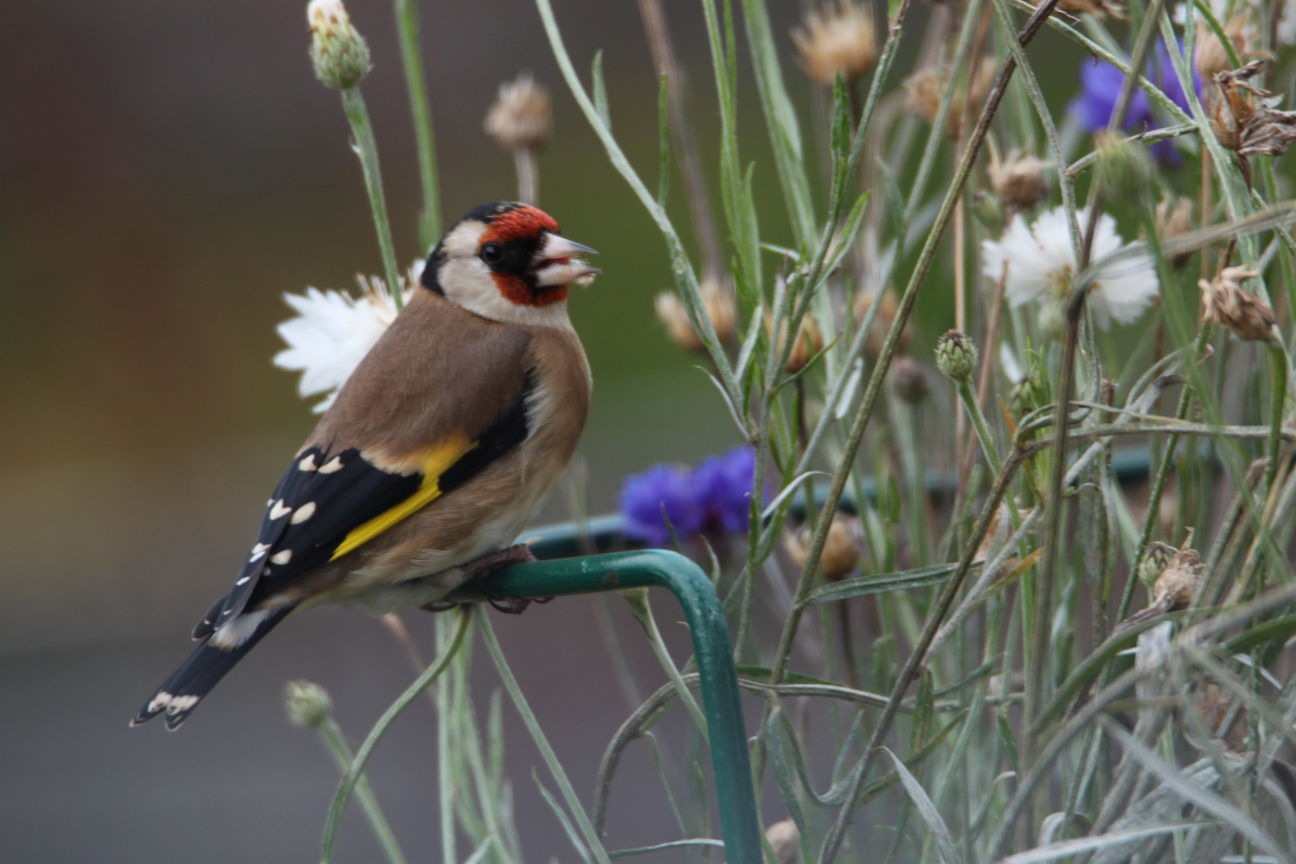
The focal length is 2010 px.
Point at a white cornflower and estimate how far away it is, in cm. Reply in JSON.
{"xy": [1057, 266], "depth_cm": 48.3}
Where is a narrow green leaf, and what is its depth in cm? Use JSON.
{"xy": [882, 583], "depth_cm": 44.1}
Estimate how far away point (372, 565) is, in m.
0.579
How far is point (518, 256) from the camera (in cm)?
65.9
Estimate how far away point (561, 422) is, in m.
0.612
